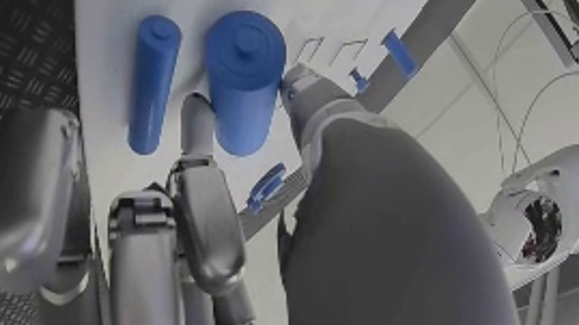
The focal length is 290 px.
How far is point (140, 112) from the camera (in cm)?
9.9
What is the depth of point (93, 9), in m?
0.071
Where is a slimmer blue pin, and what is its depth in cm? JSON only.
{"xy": [153, 80], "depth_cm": 8.9}
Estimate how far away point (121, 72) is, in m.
0.096
